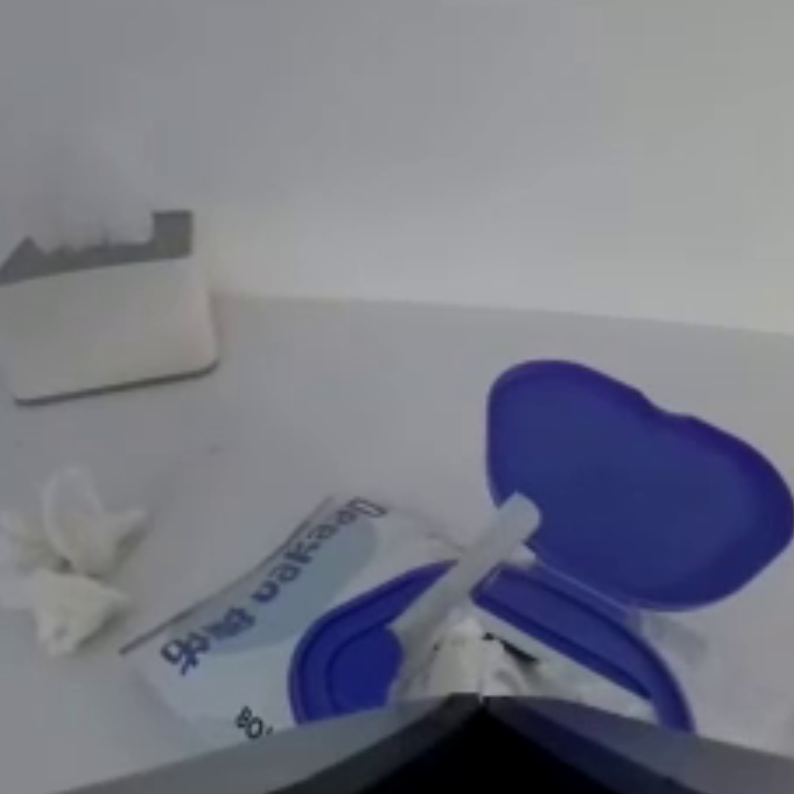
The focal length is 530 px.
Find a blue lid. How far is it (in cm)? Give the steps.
Pixel: (659, 508)
Edge pixels: (488, 429), (769, 563)
Size in the image = sqrt((769 - 488)^2 + (563 - 429)^2) = 311 px
Real size: about 10.1 cm
Depth = focal length * real size / size in the image = 530 * 10.1 / 311 = 17.2 cm
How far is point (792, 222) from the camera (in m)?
0.38
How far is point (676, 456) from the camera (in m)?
0.17
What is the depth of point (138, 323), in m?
0.26
